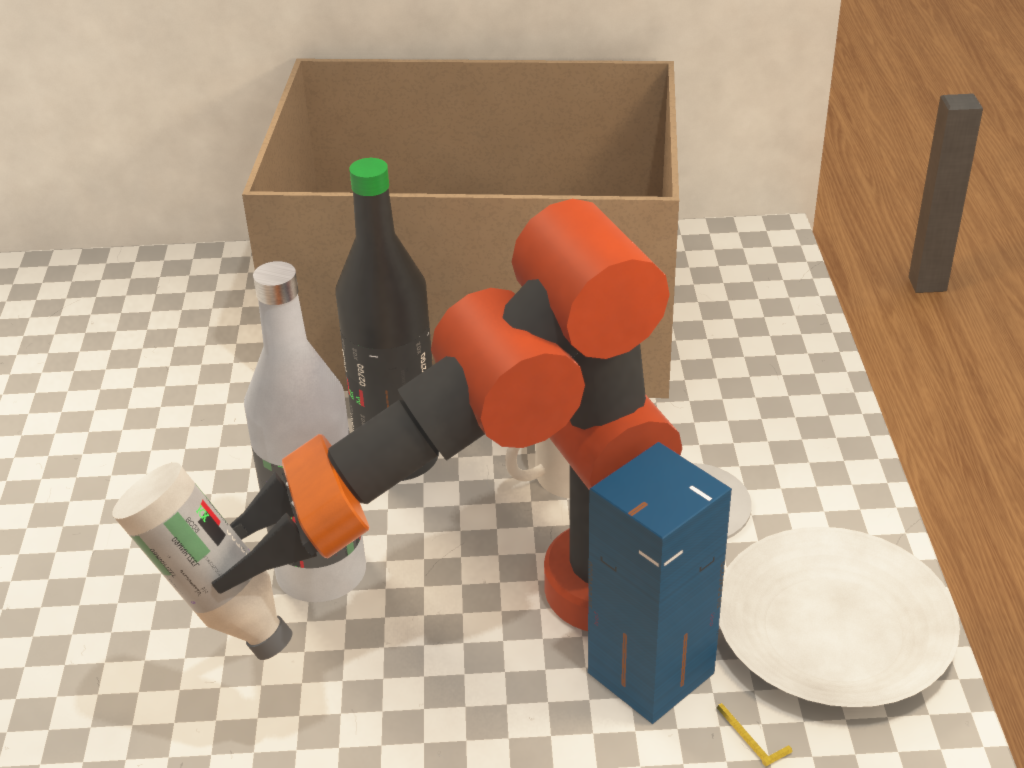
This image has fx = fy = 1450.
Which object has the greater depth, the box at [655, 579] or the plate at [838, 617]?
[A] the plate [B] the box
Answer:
A
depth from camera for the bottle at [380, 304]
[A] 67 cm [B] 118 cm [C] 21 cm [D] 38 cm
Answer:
B
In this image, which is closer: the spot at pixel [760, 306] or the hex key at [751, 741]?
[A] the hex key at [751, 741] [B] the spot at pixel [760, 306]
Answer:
A
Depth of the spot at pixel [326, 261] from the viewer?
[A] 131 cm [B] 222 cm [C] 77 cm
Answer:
A
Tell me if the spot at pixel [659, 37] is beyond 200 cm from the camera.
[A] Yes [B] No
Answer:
B
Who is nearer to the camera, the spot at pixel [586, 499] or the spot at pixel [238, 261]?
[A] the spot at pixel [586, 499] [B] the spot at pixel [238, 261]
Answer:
A
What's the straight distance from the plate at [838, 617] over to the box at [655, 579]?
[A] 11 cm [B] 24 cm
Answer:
B
